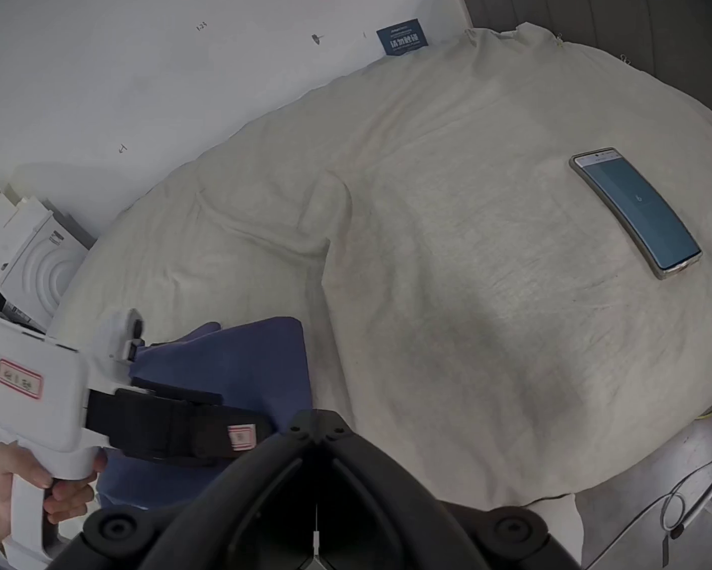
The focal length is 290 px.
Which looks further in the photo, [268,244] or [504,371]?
[268,244]

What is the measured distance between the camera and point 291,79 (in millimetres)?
909

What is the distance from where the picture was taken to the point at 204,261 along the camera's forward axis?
0.390m

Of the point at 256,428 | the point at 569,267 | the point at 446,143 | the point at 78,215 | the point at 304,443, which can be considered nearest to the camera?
the point at 304,443

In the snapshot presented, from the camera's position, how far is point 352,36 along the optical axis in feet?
2.678

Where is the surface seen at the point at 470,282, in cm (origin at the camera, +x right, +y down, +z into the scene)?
(9.3, -0.2, 22.2)

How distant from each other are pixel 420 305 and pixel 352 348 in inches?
2.51

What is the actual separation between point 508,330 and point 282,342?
173 mm

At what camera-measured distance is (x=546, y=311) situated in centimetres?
18.5

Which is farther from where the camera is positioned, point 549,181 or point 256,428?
point 549,181

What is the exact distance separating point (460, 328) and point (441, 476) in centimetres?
10.4

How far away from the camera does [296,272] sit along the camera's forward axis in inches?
11.79

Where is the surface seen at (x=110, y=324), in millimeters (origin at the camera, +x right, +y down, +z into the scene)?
(-169, 28, 148)

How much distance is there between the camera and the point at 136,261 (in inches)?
21.08

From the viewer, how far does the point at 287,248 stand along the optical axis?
32.5cm

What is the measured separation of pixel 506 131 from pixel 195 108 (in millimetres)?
1159

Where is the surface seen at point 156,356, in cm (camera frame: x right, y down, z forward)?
(-19.3, 7.1, 22.7)

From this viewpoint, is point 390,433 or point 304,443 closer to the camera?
point 304,443

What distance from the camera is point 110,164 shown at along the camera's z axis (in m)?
0.956

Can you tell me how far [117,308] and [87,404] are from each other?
0.463 meters

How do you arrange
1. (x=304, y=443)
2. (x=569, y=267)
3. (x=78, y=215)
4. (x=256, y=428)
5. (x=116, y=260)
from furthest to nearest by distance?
(x=78, y=215), (x=116, y=260), (x=569, y=267), (x=256, y=428), (x=304, y=443)

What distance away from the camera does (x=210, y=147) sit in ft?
3.406

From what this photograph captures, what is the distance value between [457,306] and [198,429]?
0.202 m
